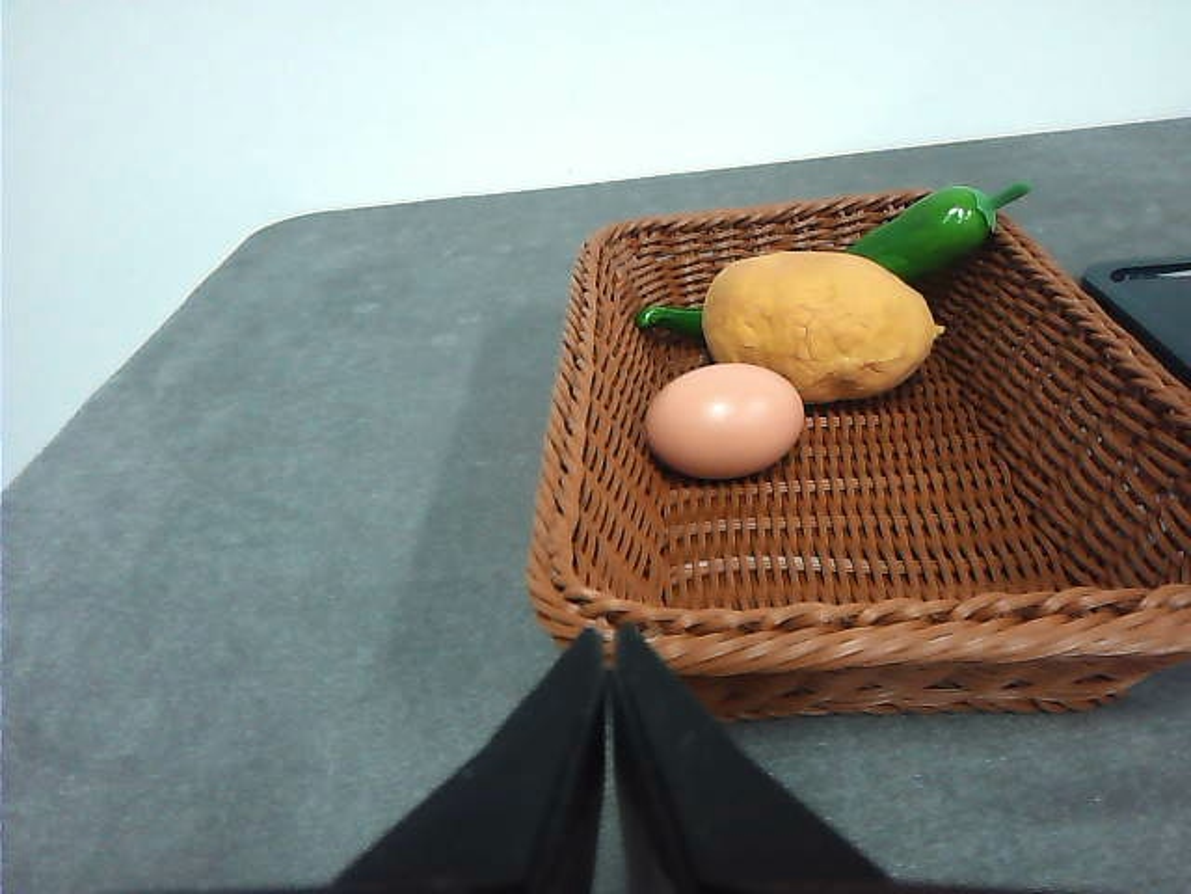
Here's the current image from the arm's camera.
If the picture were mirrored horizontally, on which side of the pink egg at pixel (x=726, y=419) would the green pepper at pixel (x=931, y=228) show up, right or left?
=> left
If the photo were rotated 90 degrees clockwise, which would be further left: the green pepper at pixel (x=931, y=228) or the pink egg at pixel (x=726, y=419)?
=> the pink egg
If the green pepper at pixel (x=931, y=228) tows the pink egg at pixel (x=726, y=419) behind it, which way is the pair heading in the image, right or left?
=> right
